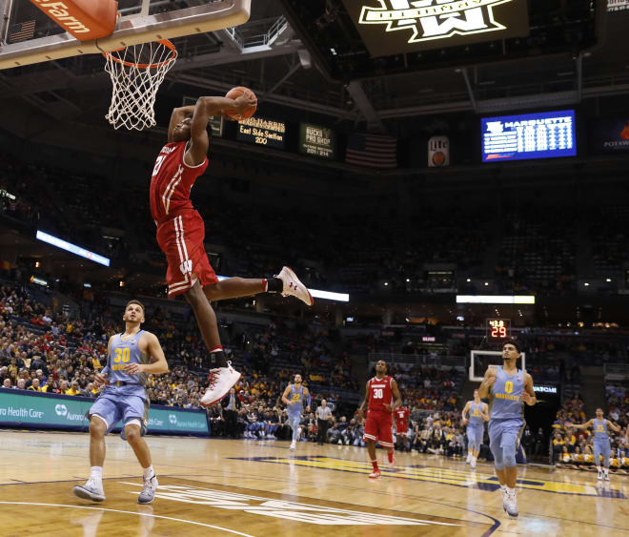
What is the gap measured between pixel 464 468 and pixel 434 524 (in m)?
9.38

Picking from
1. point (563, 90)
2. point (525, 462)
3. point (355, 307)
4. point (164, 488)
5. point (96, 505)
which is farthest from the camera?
point (355, 307)

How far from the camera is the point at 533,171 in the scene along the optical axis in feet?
109

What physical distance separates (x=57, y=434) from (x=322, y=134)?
18.4 meters

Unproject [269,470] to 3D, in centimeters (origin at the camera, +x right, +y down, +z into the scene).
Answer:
(-68, 305, 913)

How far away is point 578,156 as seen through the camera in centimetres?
2598

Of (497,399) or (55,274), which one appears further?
(55,274)

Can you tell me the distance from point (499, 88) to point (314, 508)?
2421 cm

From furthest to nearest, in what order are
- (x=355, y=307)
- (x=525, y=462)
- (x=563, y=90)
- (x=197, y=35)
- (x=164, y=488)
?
(x=355, y=307), (x=563, y=90), (x=197, y=35), (x=525, y=462), (x=164, y=488)

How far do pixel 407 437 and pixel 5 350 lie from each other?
12997mm

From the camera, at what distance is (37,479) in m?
5.88

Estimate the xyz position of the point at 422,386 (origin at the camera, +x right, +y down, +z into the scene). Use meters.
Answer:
(4.97, 5.42, 27.81)

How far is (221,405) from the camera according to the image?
63.6 ft

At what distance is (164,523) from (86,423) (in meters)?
11.0

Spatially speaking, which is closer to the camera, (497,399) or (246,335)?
(497,399)

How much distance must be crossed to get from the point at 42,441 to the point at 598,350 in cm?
2629

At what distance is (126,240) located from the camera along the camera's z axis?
29609 mm

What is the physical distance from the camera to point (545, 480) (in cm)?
1202

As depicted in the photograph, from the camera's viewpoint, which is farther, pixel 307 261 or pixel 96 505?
pixel 307 261

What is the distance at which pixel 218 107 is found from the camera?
4.32 m

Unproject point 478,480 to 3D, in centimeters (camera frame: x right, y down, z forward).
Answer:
(291, 374, 1071)

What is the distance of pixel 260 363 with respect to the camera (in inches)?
1115

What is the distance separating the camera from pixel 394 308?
115 ft
